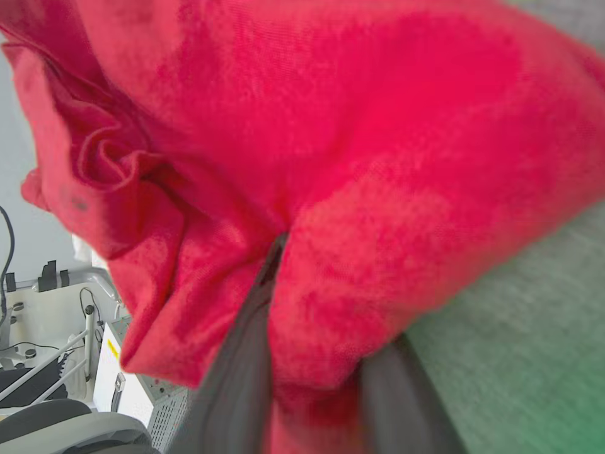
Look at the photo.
Which of the spot at pixel 594,244 or the spot at pixel 453,386 is the shorter distance from the camera? The spot at pixel 594,244
For this image, determine the depth of the spot at pixel 575,279. Report lengths in centimetres. A rough figure will do. About 5cm
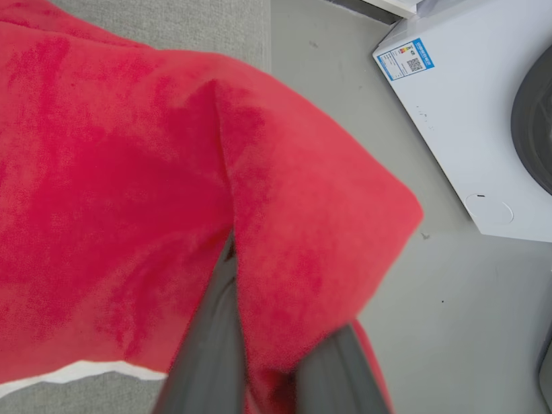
For this image, determine the depth of the garment seen at 50,195. Report lengths in centimetres. A rough figure will do. About 12cm
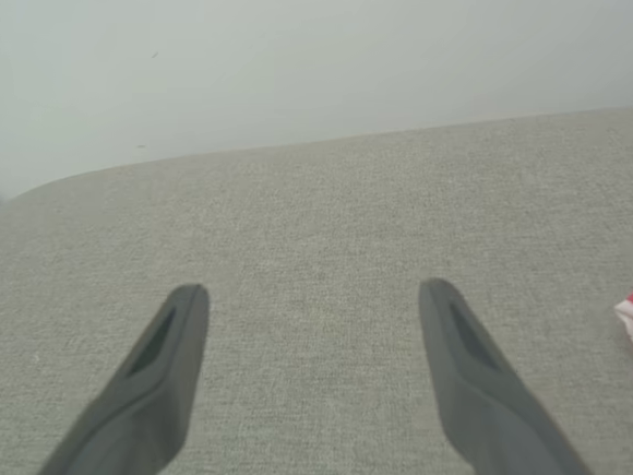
For this image, determine the depth of the spot at pixel 451,83. Report lengths in centimetres. A rough figure will do. About 61cm
